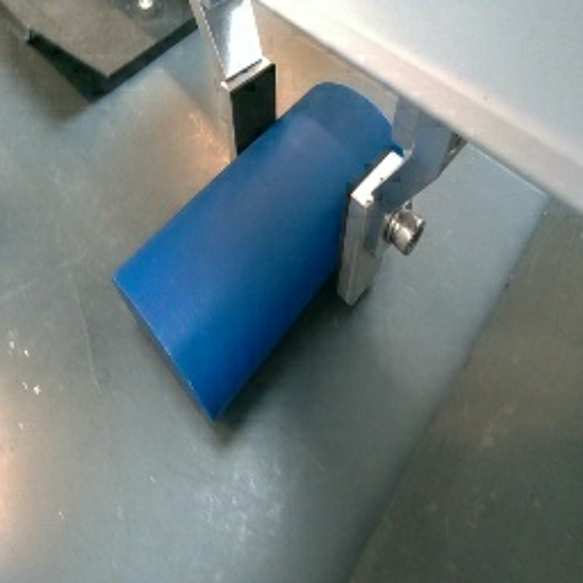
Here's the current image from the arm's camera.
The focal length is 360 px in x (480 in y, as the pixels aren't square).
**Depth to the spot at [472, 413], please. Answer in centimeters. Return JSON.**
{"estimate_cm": 10.7}

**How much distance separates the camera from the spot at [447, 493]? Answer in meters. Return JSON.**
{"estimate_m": 0.095}

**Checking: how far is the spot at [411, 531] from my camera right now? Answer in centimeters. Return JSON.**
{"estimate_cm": 9.5}

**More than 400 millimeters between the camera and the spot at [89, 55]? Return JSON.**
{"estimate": false}

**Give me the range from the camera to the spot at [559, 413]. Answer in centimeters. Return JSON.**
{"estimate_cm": 9.0}

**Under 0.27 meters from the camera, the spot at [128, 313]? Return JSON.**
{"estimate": true}

